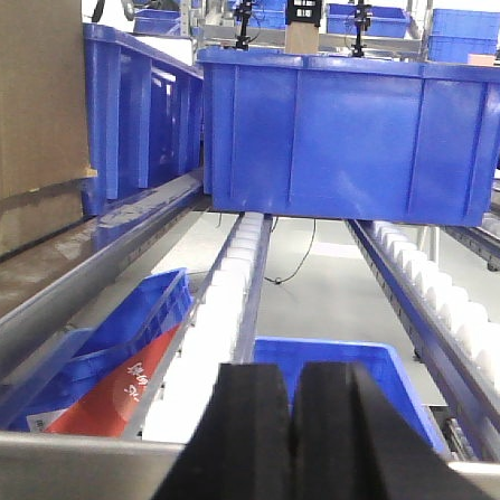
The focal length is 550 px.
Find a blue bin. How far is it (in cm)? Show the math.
Position in the image: (358, 123)
Endpoints: (204, 127), (498, 150)
Size in the image = sqrt((498 - 204)^2 + (150 - 127)^2) = 295 px
Actual size: about 33.9 cm
Distance from the camera = focal length * actual size / size in the image = 550 * 33.9 / 295 = 63.2 cm
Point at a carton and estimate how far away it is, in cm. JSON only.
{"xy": [0, 100], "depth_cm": 33.7}
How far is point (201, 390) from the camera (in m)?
0.25
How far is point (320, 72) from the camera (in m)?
0.60
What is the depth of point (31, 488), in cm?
17.1
